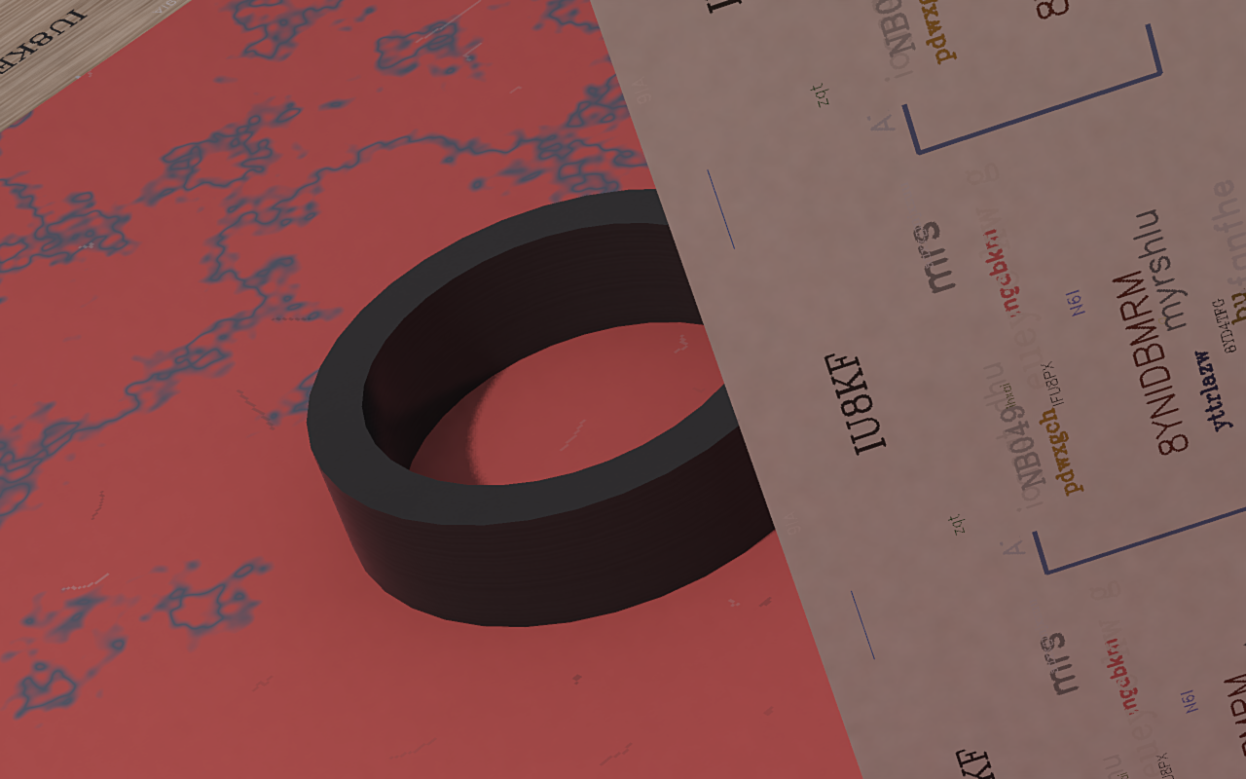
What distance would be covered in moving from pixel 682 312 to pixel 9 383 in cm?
14.8

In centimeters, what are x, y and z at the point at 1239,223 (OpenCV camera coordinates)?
(5.8, -1.6, 40.0)

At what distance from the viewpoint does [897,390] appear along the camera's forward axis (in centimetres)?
40.5

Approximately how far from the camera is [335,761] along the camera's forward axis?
29.03 inches

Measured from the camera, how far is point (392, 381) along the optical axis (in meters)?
0.80

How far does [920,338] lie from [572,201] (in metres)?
0.41

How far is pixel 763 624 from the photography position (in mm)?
733

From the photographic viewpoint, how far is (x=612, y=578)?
74.3 centimetres

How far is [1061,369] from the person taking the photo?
0.41 metres

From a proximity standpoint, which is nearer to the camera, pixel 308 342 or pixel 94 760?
pixel 94 760

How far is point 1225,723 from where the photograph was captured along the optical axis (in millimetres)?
434

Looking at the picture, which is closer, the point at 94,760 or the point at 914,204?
the point at 914,204

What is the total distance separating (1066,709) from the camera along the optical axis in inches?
16.93

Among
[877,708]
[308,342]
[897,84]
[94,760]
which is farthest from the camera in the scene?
[308,342]

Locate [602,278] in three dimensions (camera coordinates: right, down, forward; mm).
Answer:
(-4, -21, 810)

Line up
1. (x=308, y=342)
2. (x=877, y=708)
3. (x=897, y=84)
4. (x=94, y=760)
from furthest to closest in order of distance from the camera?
(x=308, y=342) → (x=94, y=760) → (x=877, y=708) → (x=897, y=84)

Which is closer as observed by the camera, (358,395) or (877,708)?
(877,708)

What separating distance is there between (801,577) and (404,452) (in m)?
0.39

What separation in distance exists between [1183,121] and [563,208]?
423mm

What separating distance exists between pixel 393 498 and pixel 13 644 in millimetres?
88

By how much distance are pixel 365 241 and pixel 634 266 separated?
0.270ft

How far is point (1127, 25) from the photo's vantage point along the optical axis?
15.19 inches

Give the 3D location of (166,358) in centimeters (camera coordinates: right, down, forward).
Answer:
(-9.2, -0.6, 85.4)
